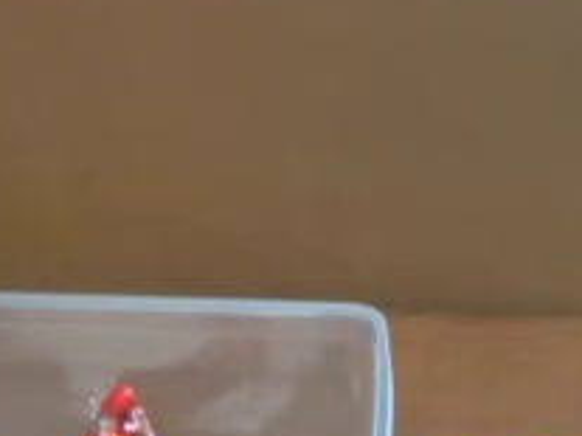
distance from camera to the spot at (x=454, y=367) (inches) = 23
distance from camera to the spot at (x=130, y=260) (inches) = 27
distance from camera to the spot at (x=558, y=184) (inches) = 23
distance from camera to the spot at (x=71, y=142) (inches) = 25
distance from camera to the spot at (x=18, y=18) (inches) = 24
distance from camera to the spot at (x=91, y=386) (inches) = 19
